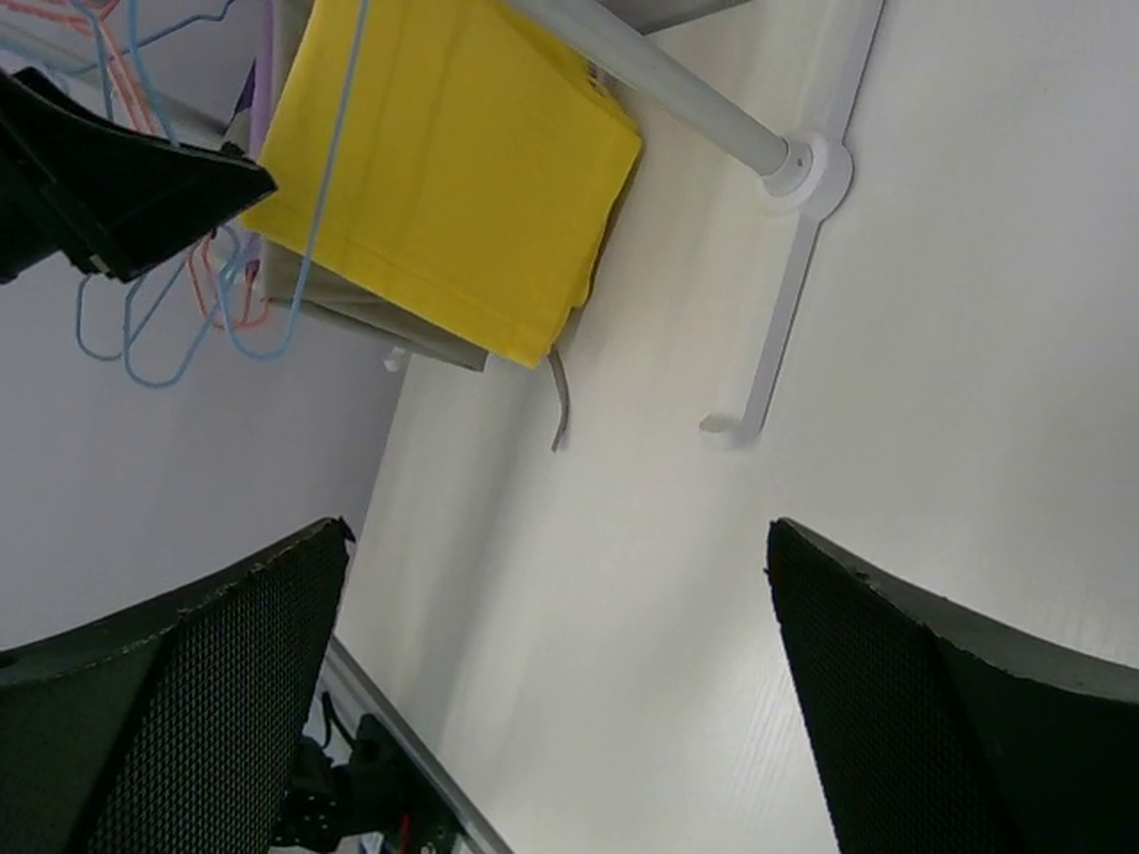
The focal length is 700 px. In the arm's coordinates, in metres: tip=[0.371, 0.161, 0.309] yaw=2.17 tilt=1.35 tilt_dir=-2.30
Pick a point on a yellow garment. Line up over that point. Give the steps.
Yellow garment: at (484, 164)
Going straight down, the gripper lands at: (989, 623)
Gap right in the picture ≈ -0.236 m
Gap up in the picture ≈ 0.345 m
Picture right, in the arm's axes = (cos(yaw), sin(yaw)) = (cos(2.17), sin(2.17)) = (-0.564, 0.826)
Picture up, in the arm's axes = (-sin(yaw), cos(yaw)) = (-0.826, -0.564)
Move = gap right × picture right + gap up × picture up = -0.236 × (-0.564, 0.826) + 0.345 × (-0.826, -0.564) = (-0.152, -0.390) m
Goal = tip + move = (0.371, 0.161) + (-0.152, -0.390) = (0.219, -0.229) m
Distance to move = √((-0.152)² + (-0.390)²) = 0.419 m
Already lined up (within 0.02 m)? 0.419 ≥ 0.02, so no
